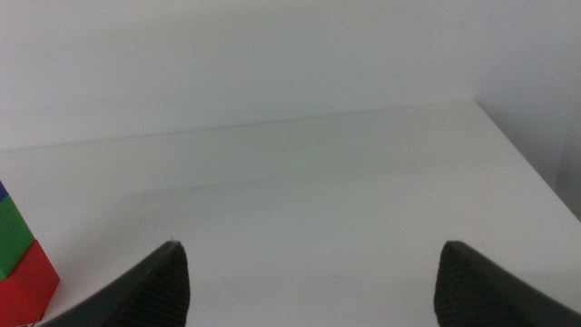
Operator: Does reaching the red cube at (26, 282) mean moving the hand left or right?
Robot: left
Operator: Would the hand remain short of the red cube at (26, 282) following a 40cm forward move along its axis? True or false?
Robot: false
